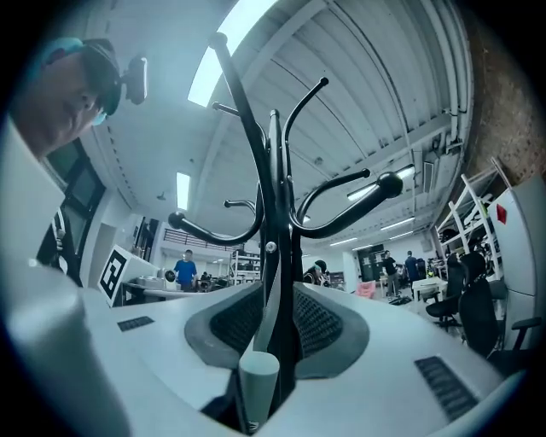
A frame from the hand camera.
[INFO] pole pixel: 281,255
